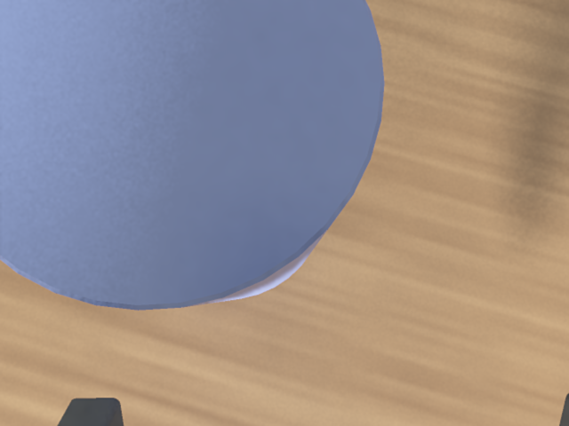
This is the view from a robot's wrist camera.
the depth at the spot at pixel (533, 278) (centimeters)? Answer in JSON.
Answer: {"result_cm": 11.8}
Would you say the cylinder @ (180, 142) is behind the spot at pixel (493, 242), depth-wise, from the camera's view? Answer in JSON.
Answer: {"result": false}
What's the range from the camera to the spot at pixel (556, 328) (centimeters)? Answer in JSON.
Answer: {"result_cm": 11.6}
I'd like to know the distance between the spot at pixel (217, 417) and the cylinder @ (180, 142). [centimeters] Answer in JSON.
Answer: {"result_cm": 8.3}
